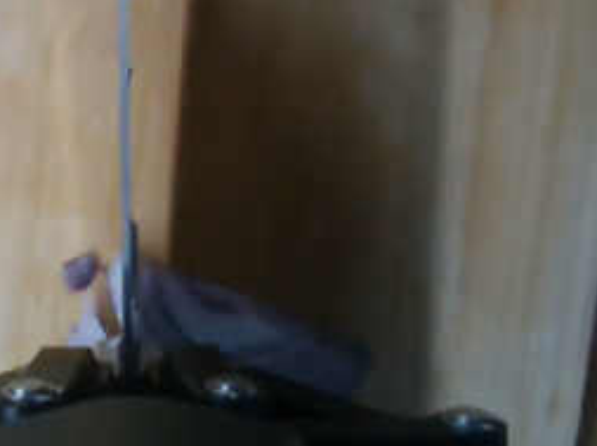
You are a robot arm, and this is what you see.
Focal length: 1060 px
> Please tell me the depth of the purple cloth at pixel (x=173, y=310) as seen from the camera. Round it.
0.29 m
